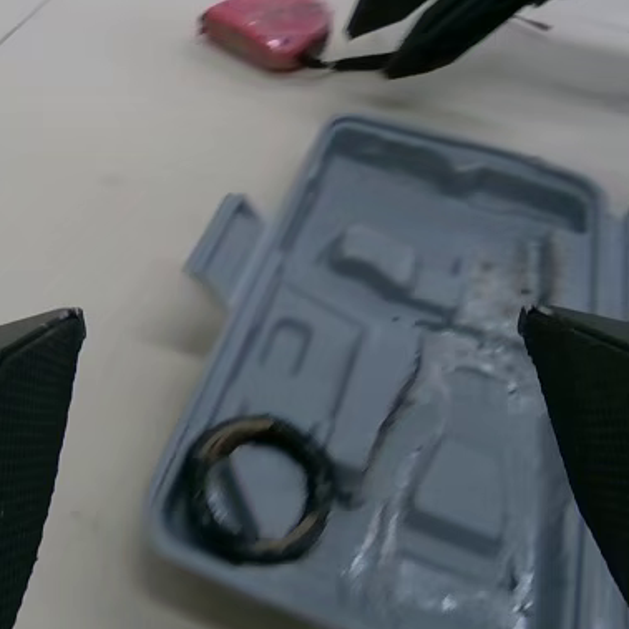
**Looking at the picture, what's the actual width of the black tape roll at pixel (268, 430)?
A) 7.8 cm
B) 4.3 cm**
B

**If I'm looking through this camera, how far away is the black tape roll at pixel (268, 430)?
A) 52.2 cm
B) 32.4 cm
C) 84.1 cm
D) 20.1 cm**
D

